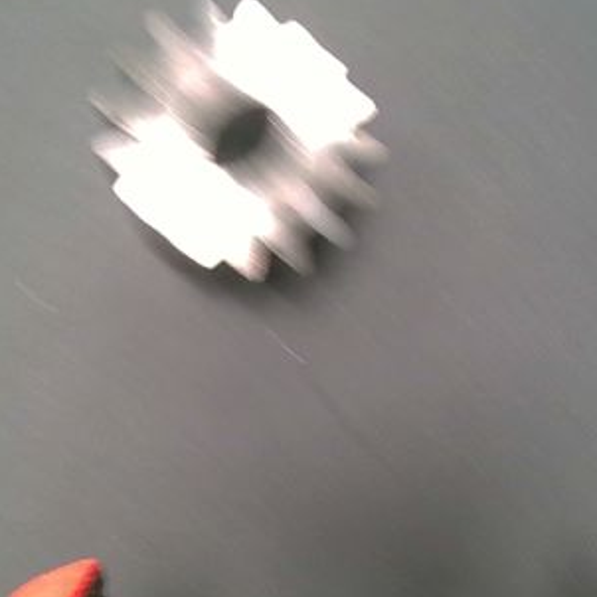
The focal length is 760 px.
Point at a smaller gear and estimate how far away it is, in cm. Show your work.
Location: (240, 147)
Edges: (120, 59), (347, 210)
Size in the image = √((347 - 120)² + (210 - 59)²) = 273 px
True size ≈ 5.0 cm
Depth = focal length · true size / size in the image = 760 · 5.0 / 273 = 13.9 cm
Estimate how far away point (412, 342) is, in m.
0.145
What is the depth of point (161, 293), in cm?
13.9
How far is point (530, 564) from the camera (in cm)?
14.6
